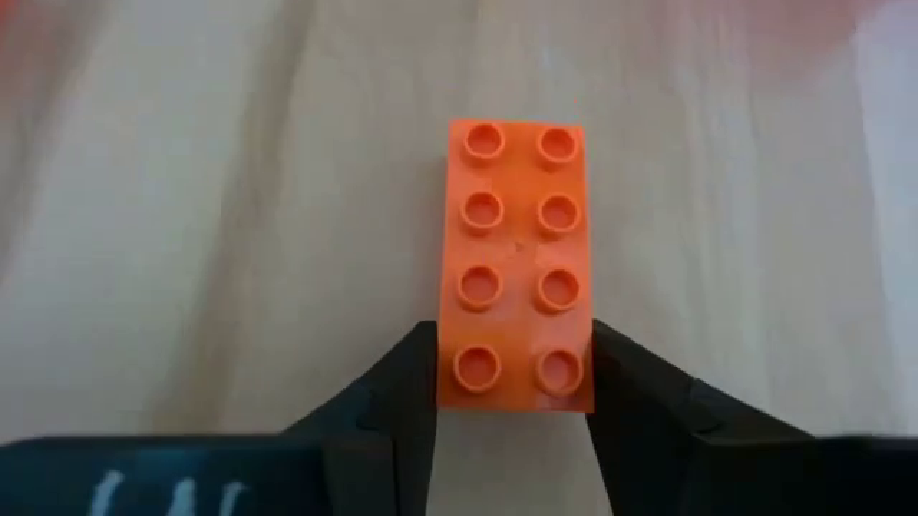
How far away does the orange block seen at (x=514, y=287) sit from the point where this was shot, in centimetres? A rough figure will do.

Around 9 cm.

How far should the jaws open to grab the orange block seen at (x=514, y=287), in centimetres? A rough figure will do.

About 3 cm.

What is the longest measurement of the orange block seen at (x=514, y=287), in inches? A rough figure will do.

close to 2 in

